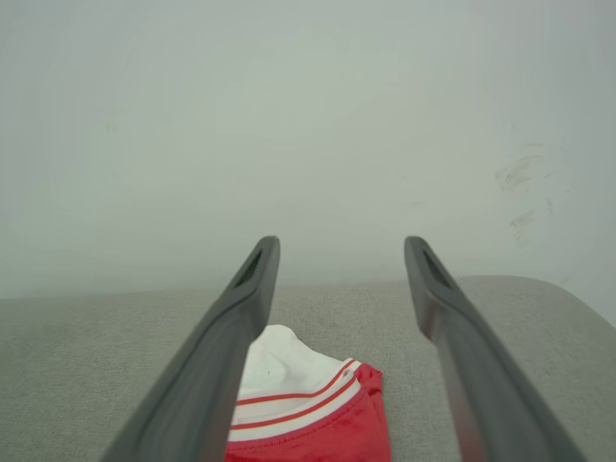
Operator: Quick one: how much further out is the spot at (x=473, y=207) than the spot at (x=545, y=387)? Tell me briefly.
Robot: Looks like 30.8 centimetres.
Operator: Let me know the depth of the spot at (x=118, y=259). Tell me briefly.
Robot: Maybe 69.9 centimetres.
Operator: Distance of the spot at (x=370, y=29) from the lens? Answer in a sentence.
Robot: I'd estimate 48.9 centimetres.
